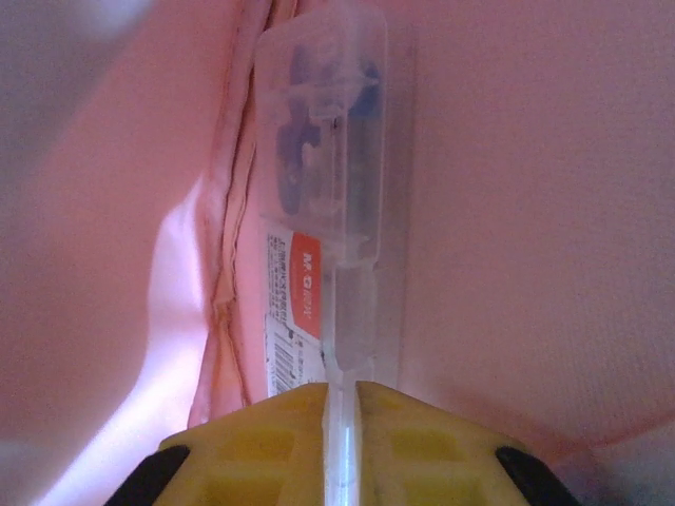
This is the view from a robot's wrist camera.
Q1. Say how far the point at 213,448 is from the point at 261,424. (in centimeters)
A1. 1.0 cm

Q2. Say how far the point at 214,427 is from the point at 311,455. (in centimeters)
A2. 1.8 cm

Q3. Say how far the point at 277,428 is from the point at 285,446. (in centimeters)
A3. 0.5 cm

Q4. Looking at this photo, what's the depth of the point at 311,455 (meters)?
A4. 0.062 m

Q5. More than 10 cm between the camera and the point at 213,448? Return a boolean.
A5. False

